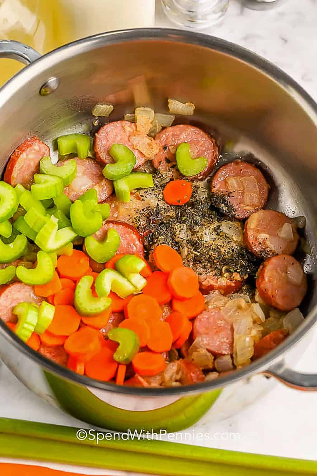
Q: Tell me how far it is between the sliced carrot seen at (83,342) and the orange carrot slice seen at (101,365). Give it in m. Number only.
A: 0.018
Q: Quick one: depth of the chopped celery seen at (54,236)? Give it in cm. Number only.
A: 54.6
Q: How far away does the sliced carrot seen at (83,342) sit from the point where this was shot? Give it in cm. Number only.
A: 51.7
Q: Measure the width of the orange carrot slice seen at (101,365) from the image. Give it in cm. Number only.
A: 2.0
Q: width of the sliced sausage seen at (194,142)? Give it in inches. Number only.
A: 1.5
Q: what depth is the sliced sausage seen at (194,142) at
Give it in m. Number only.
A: 0.610
